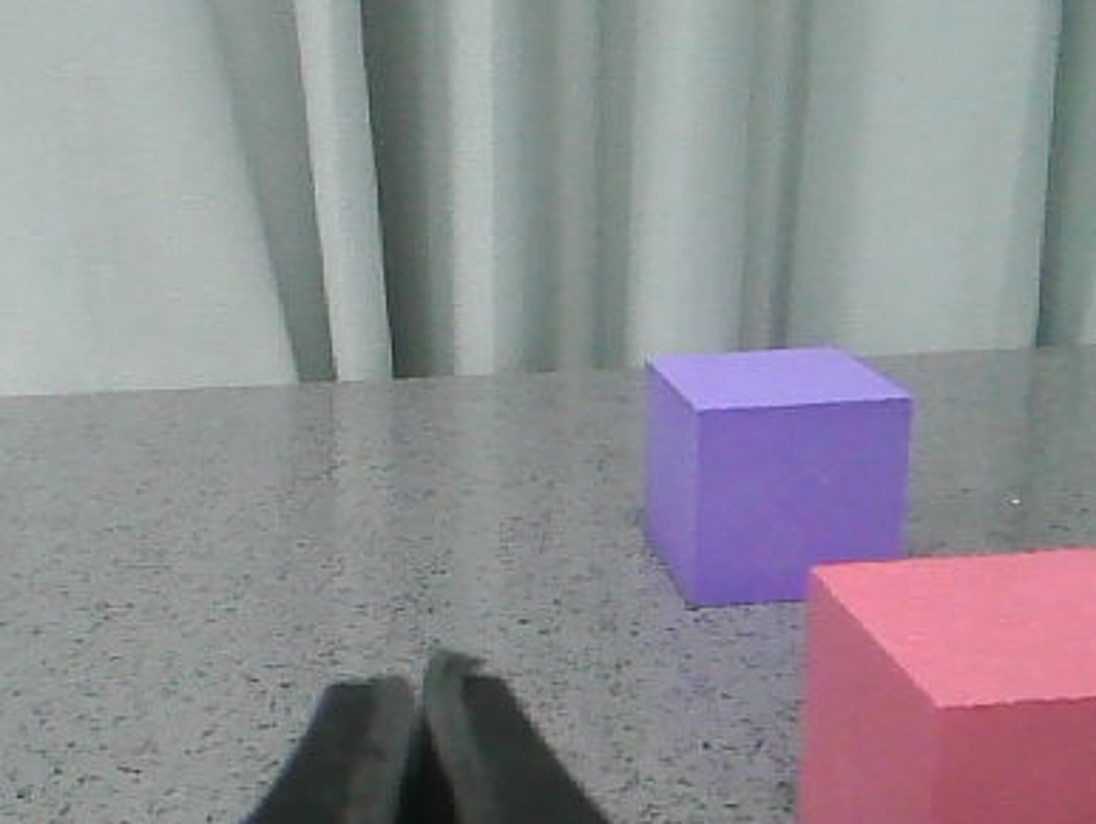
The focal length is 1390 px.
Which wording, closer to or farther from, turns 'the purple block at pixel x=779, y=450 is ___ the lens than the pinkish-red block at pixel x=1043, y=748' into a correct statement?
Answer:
farther from
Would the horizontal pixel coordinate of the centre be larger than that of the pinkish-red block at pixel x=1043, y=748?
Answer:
no
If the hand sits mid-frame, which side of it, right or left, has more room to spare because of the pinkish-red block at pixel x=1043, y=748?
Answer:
left
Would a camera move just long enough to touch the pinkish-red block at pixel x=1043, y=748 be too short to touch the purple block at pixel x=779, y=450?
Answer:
yes
